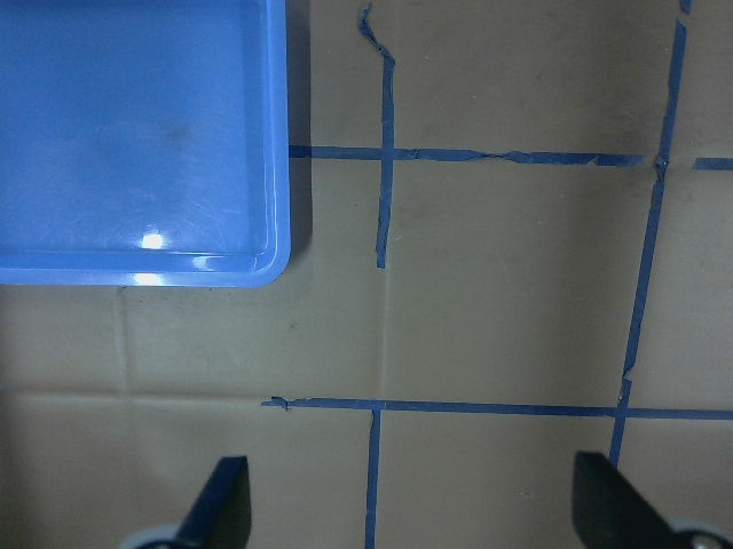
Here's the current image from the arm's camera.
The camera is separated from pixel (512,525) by 55.0 centimeters.
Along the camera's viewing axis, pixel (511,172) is 46.3 centimeters out.
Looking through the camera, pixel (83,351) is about 51.3 centimeters away.
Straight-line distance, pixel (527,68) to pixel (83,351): 48.1 centimeters.
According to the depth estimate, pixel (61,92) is 45.3 centimeters from the camera.
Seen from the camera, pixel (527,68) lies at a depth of 44.2 centimeters.
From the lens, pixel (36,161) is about 46.8 centimeters away.
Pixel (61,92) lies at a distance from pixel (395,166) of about 29.3 centimeters.
